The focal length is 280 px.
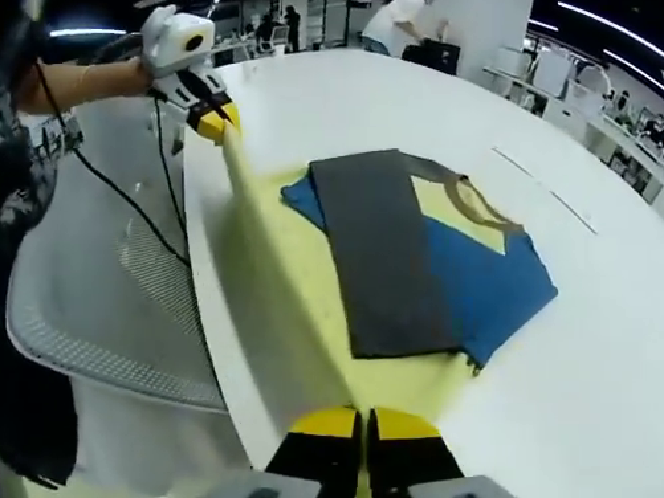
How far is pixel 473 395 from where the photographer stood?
0.178 m

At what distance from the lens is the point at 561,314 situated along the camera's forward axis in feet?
0.735

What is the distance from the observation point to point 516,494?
113mm

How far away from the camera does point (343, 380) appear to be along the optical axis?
114 mm

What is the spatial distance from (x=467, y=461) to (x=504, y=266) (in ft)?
0.674

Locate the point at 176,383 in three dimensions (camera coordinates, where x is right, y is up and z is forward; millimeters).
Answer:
(-115, -92, 162)

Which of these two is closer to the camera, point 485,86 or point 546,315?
point 546,315

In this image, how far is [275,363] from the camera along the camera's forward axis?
20.4 cm

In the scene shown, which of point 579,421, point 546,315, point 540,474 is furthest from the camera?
point 546,315

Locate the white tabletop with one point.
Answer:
(611,334)

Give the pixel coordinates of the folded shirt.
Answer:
[438,261]

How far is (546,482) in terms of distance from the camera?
4.43 inches

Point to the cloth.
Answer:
[269, 294]

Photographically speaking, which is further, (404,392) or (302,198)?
(302,198)

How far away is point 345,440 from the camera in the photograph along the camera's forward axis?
0.079 meters

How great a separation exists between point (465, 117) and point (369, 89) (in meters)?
0.293

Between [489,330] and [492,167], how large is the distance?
13.46 inches

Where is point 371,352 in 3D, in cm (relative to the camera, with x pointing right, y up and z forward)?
(3.1, -8.1, 20.7)

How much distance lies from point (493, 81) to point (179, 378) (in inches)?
120.45

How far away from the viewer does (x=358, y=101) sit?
63.8cm
